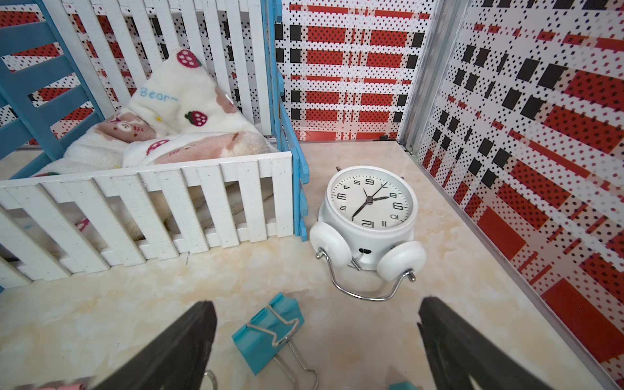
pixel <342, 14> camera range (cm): 37.5
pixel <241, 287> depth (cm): 22.0
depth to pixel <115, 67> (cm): 34.3
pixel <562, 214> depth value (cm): 25.1
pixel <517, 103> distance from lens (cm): 29.2
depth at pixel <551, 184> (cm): 26.1
